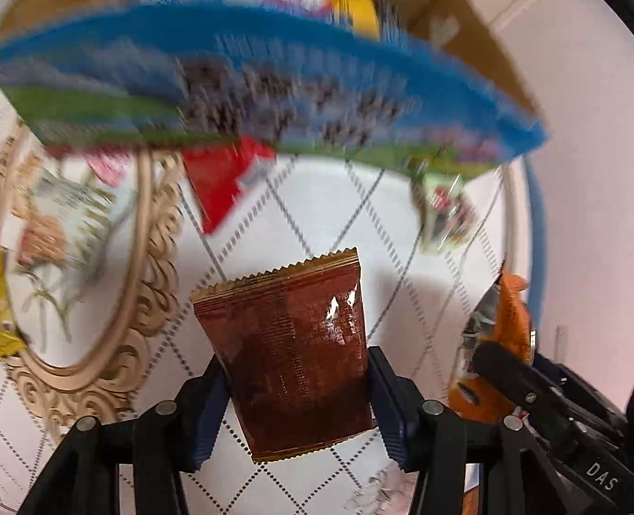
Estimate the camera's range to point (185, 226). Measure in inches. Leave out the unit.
7.0
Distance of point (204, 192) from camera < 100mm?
no
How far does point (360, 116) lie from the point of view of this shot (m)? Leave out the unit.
0.136
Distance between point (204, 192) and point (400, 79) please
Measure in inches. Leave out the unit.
5.3
